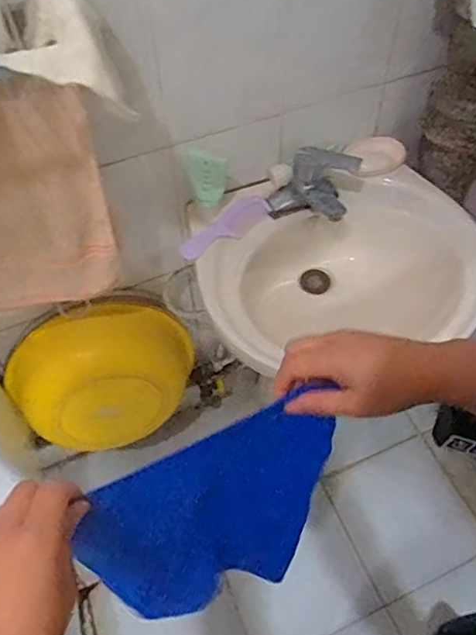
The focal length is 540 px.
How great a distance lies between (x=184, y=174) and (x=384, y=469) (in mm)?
828

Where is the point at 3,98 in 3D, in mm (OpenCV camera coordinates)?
(-244, -228, 546)

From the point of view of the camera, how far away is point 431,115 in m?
0.842

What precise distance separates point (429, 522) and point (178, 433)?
0.622 m

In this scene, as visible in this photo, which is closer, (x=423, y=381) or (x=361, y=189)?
(x=423, y=381)

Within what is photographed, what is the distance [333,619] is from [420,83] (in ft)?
3.533

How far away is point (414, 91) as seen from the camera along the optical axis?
34.62 inches

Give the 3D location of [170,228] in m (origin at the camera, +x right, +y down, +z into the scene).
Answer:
(-0.119, -0.159, 0.946)

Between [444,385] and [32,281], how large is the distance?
0.582 m

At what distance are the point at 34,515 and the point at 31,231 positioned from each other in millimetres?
473

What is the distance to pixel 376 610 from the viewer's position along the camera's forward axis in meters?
1.198

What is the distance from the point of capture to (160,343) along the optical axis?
3.439 feet

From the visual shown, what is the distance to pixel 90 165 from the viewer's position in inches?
25.58

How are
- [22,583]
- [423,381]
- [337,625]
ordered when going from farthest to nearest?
[337,625] > [423,381] > [22,583]

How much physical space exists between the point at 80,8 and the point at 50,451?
99.7cm

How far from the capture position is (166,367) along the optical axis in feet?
3.531

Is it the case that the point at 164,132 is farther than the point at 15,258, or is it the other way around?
the point at 164,132

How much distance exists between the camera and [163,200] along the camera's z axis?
89.3 centimetres

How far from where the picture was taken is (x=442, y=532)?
1236mm

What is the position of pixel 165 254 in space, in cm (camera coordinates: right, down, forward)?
(-13.4, -11.7, 98.6)

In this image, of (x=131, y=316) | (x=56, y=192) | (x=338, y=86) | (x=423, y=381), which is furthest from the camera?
(x=131, y=316)

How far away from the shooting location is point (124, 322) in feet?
3.302

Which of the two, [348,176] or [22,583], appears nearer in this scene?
[22,583]
